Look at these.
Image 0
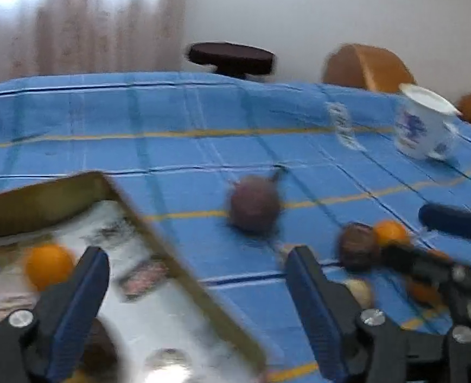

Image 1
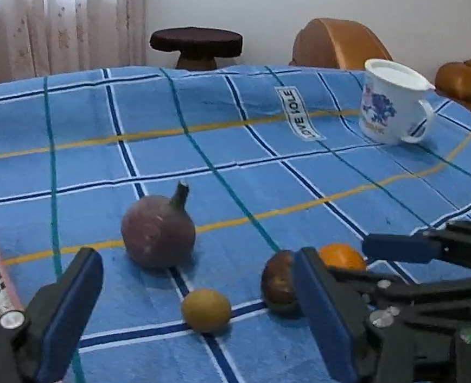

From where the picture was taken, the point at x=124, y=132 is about 35cm away.
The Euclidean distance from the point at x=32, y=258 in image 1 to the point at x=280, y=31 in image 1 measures 248cm.
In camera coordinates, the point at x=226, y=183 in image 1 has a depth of 31cm.
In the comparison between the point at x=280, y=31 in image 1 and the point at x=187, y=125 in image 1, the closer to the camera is the point at x=187, y=125 in image 1.
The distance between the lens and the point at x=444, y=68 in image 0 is 220cm.
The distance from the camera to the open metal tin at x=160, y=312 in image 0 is 20cm.
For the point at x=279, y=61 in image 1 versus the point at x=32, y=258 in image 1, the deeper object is the point at x=279, y=61 in image 1.
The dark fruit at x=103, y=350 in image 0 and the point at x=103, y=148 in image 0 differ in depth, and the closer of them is the dark fruit at x=103, y=350 in image 0.
